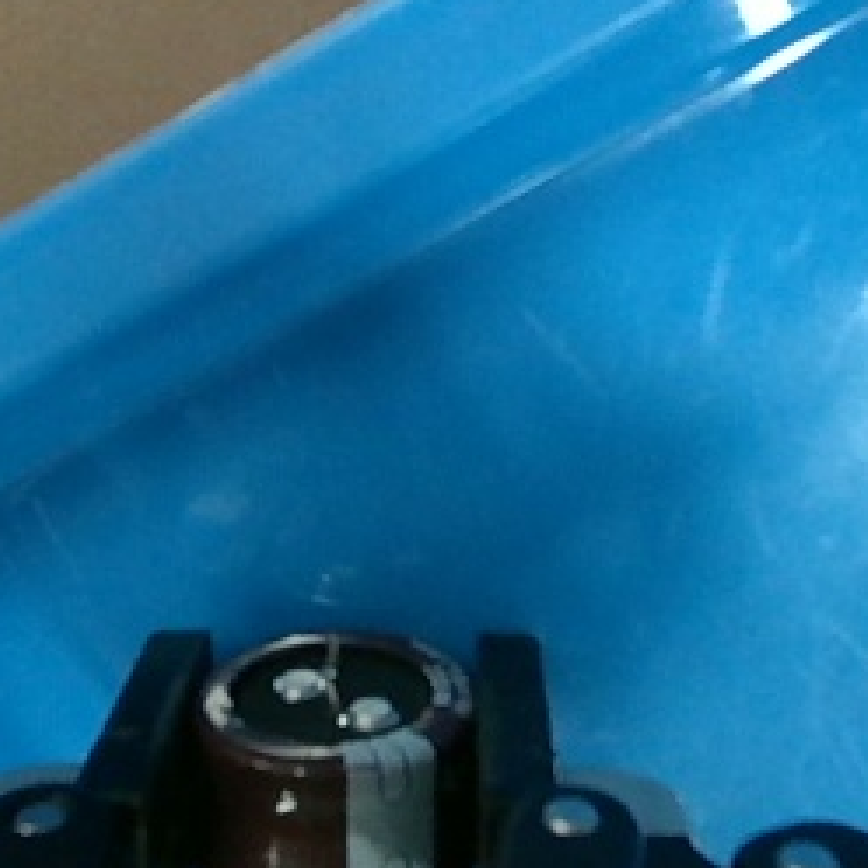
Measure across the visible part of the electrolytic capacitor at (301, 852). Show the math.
Real size ~ 2.4 cm
Opposite edges: (204, 852), (442, 852)
Size in the image = 442 - 204 = 238 px
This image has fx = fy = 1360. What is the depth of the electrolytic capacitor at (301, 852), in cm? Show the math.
Distance from the camera = focal length * real size / size in the image = 1360 * 2.4 / 238 = 13.7 cm
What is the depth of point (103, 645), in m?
0.163
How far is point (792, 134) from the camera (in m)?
0.145
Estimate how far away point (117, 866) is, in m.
0.116
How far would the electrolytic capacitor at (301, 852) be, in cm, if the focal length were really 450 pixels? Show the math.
Distance from the camera = focal length * real size / size in the image = 450 * 2.4 / 238 = 4.5 cm
